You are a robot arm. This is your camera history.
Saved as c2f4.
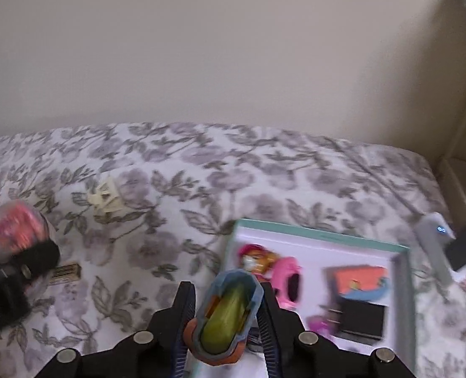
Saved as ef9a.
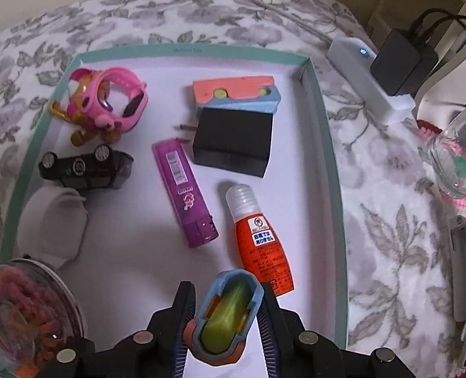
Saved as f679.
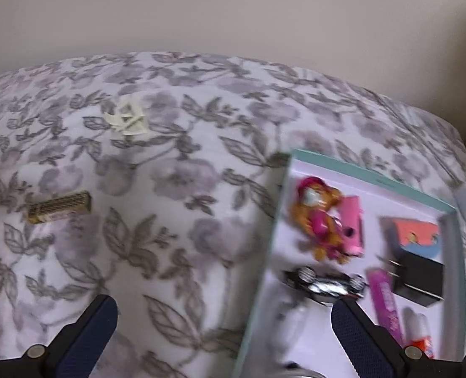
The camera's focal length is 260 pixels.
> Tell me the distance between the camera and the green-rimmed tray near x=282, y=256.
Maybe 8.8 in.
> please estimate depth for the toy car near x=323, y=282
The depth is 7.1 in.
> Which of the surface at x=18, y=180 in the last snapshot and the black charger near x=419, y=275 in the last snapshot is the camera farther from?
Looks like the surface at x=18, y=180 in the last snapshot.
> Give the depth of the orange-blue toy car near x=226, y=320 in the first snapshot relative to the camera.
Maybe 3.4 in.
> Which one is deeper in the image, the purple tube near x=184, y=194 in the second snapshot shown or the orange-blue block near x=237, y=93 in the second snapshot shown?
It's the orange-blue block.
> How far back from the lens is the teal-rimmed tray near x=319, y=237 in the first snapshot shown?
I'd estimate 11.8 in.
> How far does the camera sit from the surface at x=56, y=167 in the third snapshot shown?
10.8 in from the camera.
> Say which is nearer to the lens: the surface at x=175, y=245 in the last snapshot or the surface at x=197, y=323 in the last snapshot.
The surface at x=197, y=323 in the last snapshot is closer to the camera.
